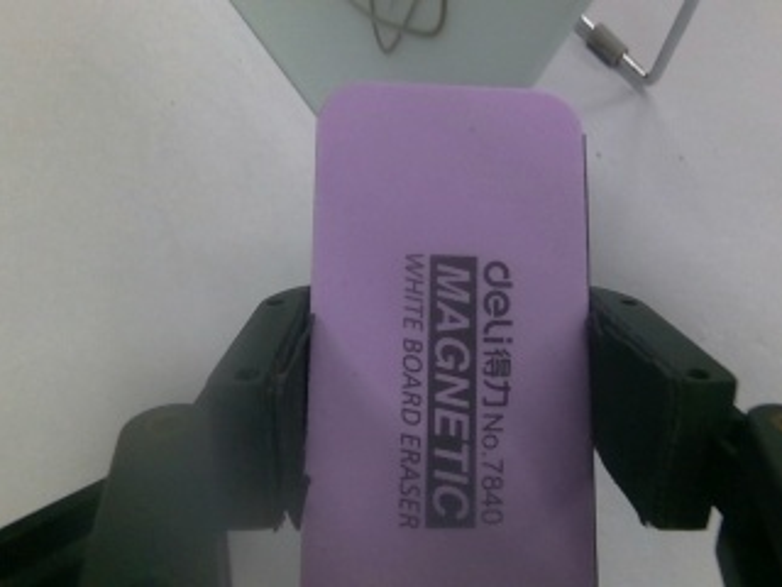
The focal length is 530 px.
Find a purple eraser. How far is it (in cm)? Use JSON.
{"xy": [450, 461], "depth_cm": 7.8}
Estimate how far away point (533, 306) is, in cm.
8.1
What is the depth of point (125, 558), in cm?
4.5
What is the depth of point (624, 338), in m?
0.07
